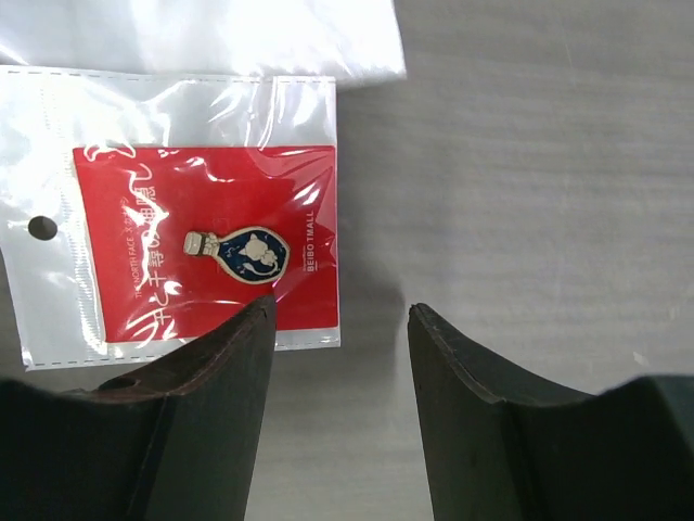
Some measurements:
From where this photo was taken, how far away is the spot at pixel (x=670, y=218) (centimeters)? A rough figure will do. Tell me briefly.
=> Close to 18 centimetres.
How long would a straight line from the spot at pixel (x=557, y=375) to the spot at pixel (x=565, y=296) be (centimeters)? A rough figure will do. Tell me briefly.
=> Best guess: 3 centimetres.
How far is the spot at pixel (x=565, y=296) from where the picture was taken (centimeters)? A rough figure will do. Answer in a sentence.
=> I'd say 17 centimetres.
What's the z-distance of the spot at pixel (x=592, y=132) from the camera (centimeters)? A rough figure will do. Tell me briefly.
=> Around 17 centimetres.
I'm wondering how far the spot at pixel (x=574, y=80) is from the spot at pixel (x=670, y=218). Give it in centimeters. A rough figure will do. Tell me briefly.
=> Roughly 7 centimetres.
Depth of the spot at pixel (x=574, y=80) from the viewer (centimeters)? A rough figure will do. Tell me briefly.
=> Around 16 centimetres.
